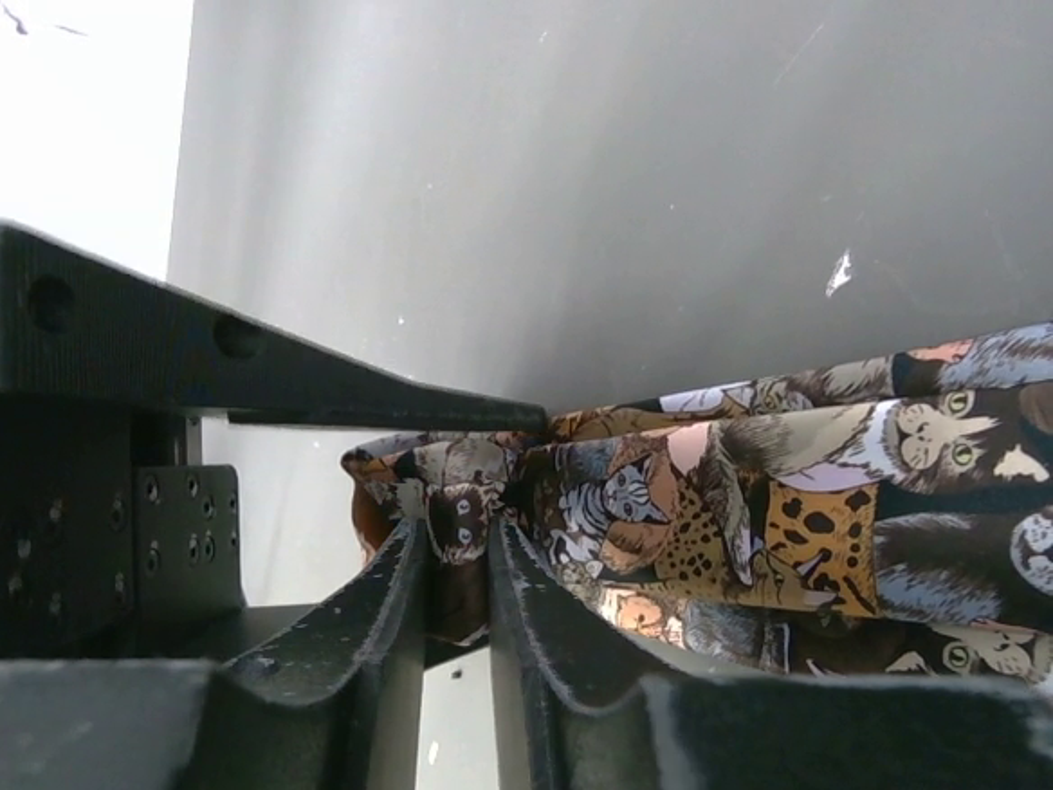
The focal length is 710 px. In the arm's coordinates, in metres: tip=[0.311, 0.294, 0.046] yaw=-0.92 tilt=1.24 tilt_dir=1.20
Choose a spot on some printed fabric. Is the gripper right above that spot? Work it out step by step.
Printed fabric: at (833, 522)
Spot straight below the gripper: (458, 534)
Offset right in the image ≈ 0.070 m
Offset up in the image ≈ 0.004 m
Image right, in the arm's axes = (cos(yaw), sin(yaw)) = (cos(-0.92), sin(-0.92)) = (0.606, -0.796)
Image up, in the arm's axes = (-sin(yaw), cos(yaw)) = (0.796, 0.606)
Move = offset right × image right + offset up × image up = 0.070 × (0.606, -0.796) + 0.004 × (0.796, 0.606) = (0.046, -0.053) m
Target = tip + move = (0.311, 0.294) + (0.046, -0.053) = (0.357, 0.241) m
Length of the move = √(0.046² + (-0.053)²) = 0.070 m
Lined up (within 0.02 m)? 0.070 ≥ 0.02, so no
